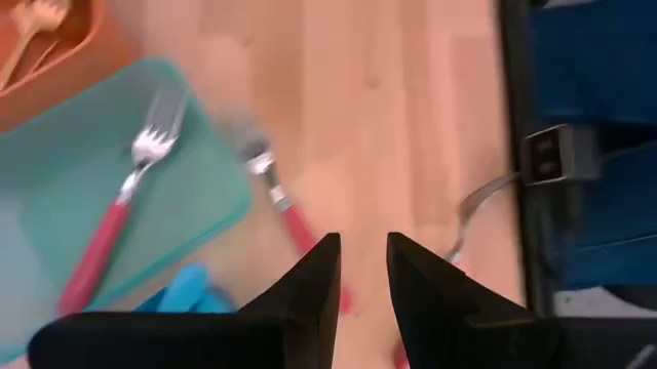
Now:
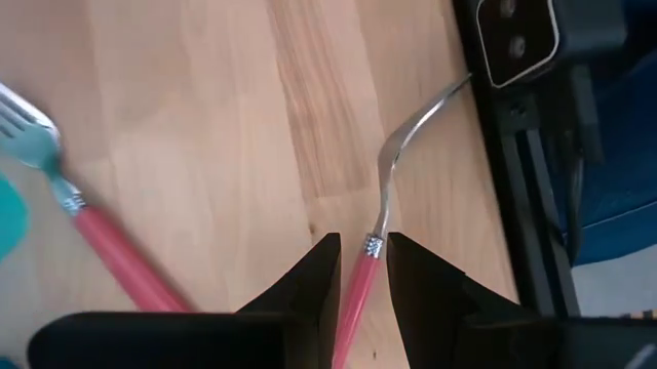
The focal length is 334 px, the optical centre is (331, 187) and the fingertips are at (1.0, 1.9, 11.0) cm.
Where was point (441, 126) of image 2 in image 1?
[498, 202]
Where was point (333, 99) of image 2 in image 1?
[436, 167]
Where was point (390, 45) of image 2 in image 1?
[473, 147]
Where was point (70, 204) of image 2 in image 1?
[281, 203]
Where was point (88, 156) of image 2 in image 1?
[292, 175]
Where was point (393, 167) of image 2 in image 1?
[471, 221]
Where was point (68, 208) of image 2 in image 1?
[279, 205]
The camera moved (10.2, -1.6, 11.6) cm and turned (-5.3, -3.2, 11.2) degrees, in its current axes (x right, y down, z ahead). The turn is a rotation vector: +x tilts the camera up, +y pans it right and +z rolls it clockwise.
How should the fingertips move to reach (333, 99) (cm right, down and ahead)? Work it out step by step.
Match in image 1: (436, 167)
Lens distortion: small
With the camera's turn undone = (436, 167) rotated by (5.3, 3.2, -11.2) degrees = (449, 113)
Disparity in x = 449 − 333 = 116 px
Pixels from centre = 449 − 331 = 118 px
Depth = (focal length × move right − pixels from centre × move ahead) / disparity = (334 × 10.2 − 118 × 11.6) / 116 = (3406.8 − 1368.8) / 116 = 2038 / 116 = 17.6 cm
Right of the camera = (x − centre x) × depth / focal length = (333 − 331) × 17.6 / 334 = 0.1 cm
Down from the camera = (y − centre y) × depth / focal length = (99 − 187) × 17.6 / 334 = -4.6 cm
Offset = (right, down, depth) − fingertips = (0.1, -4.6, 17.6) − (1.0, 1.9, 11.0) = (-0.9, -6.5, 6.6) cm
Between the fingers? no
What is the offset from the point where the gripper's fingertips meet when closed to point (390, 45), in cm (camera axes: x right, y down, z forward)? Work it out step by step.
Match in image 1: (473, 147)
Lens distortion: small
With the camera's turn undone = (473, 147) rotated by (5.3, 3.2, -11.2) degrees = (484, 84)
Disparity in x = 484 − 390 = 94 px
Pixels from centre = 484 − 331 = 153 px
Depth = (focal length × move right − pixels from centre × move ahead) / disparity = (334 × 10.2 − 153 × 11.6) / 94 = (3406.8 − 1774.8) / 94 = 1632 / 94 = 17.4 cm
Right of the camera = (x − centre x) × depth / focal length = (390 − 331) × 17.4 / 334 = 3.1 cm
Down from the camera = (y − centre y) × depth / focal length = (45 − 187) × 17.4 / 334 = -7.4 cm
Offset = (right, down, depth) − fingertips = (3.1, -7.4, 17.4) − (1.0, 1.9, 11.0) = (2.1, -9.3, 6.4) cm
Between the fingers? no
